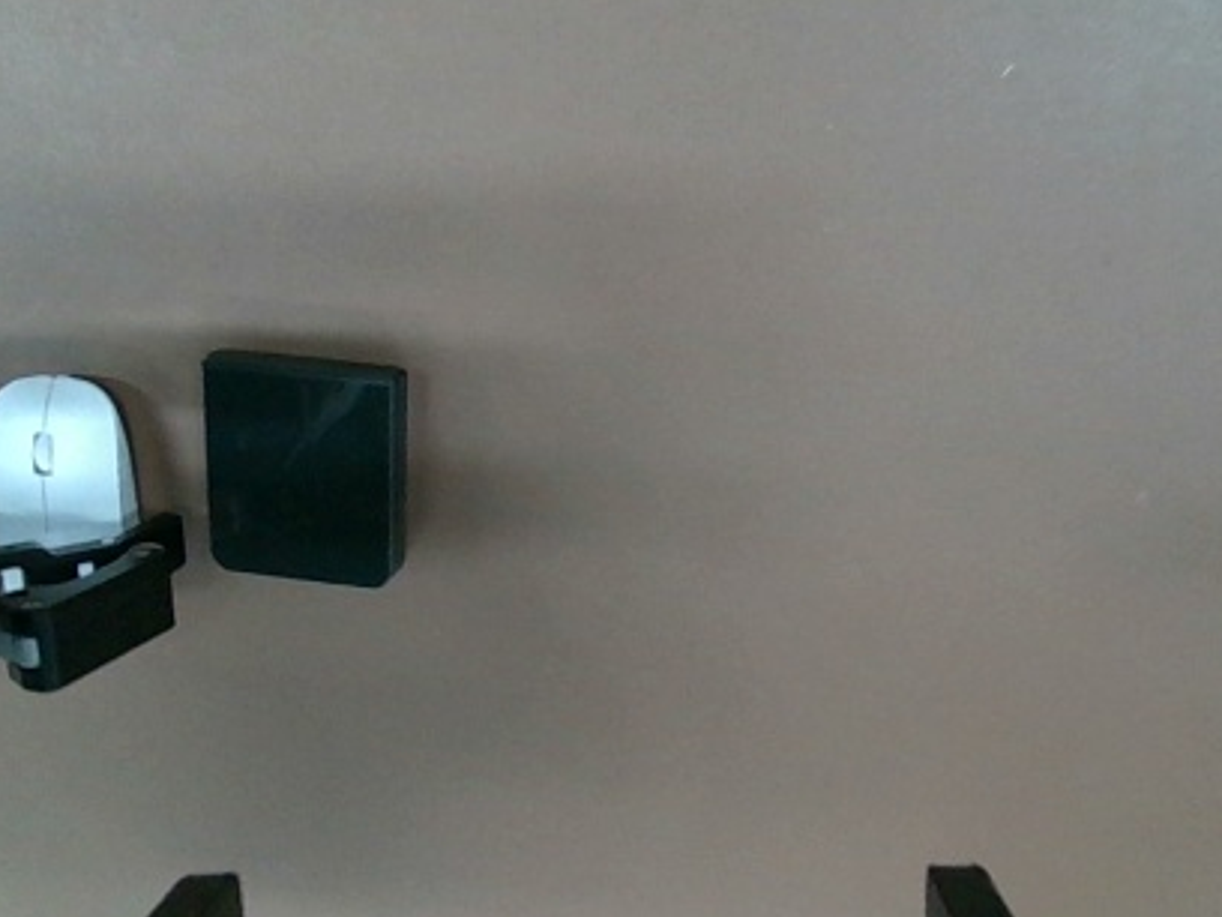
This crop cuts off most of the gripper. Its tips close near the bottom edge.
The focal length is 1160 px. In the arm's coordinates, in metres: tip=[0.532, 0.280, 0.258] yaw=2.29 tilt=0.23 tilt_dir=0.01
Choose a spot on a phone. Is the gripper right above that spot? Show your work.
Phone: pixel (312, 468)
Spot straight below the gripper: (736, 425)
Gap right in the image ≈ -0.151 m
Gap up in the image ≈ -0.014 m
Image right, in the arm's axes = (cos(yaw), sin(yaw)) = (cos(2.29), sin(2.29)) = (-0.659, 0.752)
Image up, in the arm's axes = (-sin(yaw), cos(yaw)) = (-0.752, -0.659)
Move = gap right × image right + gap up × image up = -0.151 × (-0.659, 0.752) + (-0.014) × (-0.752, -0.659) = (0.110, -0.104) m
Goal = tip + move = (0.532, 0.280) + (0.110, -0.104) = (0.642, 0.176) m
Distance to move = √(0.110² + (-0.104)²) = 0.151 m
Lined up (within 0.02 m)? 0.151 ≥ 0.02, so no
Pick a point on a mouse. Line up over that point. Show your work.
Mouse: pixel (61, 451)
Spot straight below the gripper: (736, 425)
Gap right in the image ≈ -0.242 m
Gap up in the image ≈ -0.006 m
Image right, in the arm's axes = (cos(yaw), sin(yaw)) = (cos(2.29), sin(2.29)) = (-0.659, 0.752)
Image up, in the arm's axes = (-sin(yaw), cos(yaw)) = (-0.752, -0.659)
Move = gap right × image right + gap up × image up = -0.242 × (-0.659, 0.752) + (-0.006) × (-0.752, -0.659) = (0.164, -0.178) m
Goal = tip + move = (0.532, 0.280) + (0.164, -0.178) = (0.696, 0.102) m
Distance to move = √(0.164² + (-0.178)²) = 0.242 m
Lined up to begin with (within 0.02 m)? 0.242 ≥ 0.02, so no
